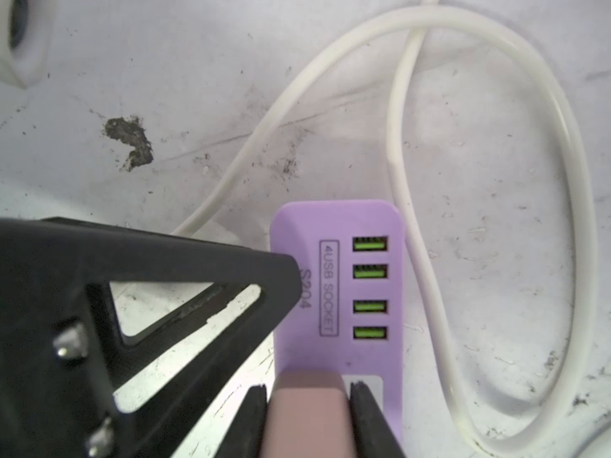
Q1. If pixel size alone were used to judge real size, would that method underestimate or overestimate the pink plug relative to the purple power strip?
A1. Overestimate.

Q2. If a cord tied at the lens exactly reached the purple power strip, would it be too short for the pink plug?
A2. No.

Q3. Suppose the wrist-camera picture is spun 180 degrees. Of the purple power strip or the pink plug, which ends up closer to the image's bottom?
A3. The purple power strip.

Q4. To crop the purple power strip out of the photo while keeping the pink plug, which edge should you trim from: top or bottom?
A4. Top.

